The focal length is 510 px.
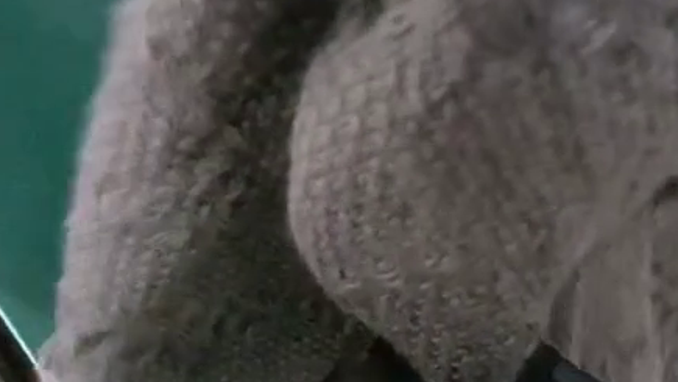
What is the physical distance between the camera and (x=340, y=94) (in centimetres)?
7.0

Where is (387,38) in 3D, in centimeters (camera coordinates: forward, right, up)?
(6.9, 0.7, 2.0)

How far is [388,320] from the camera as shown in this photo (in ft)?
0.241

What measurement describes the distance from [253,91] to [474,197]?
0.036 m

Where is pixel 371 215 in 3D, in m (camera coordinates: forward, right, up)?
(0.071, 0.005, -0.004)

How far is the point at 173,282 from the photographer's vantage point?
0.082m

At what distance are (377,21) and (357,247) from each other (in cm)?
3.1

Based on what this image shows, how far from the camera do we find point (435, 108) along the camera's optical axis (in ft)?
0.218

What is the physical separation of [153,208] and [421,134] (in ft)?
0.143

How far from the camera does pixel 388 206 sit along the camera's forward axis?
0.070m

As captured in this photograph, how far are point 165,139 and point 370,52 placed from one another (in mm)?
34

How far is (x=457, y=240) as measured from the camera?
0.226 feet

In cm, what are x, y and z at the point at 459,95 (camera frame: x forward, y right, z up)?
(6.6, 1.6, 1.2)

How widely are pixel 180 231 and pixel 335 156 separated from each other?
0.094 feet

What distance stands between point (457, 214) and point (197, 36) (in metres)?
0.045

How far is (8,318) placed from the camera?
0.556ft

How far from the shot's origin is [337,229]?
7.2 cm

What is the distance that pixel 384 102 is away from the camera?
6.8cm
